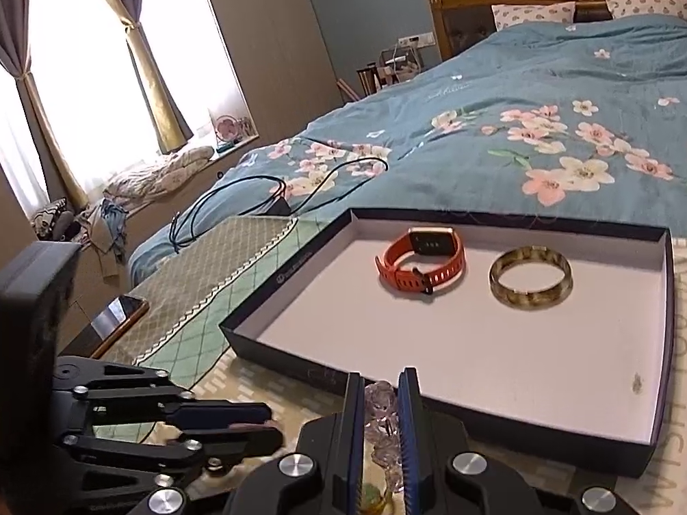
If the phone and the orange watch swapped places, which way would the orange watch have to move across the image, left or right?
left
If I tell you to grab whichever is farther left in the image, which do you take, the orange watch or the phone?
the phone
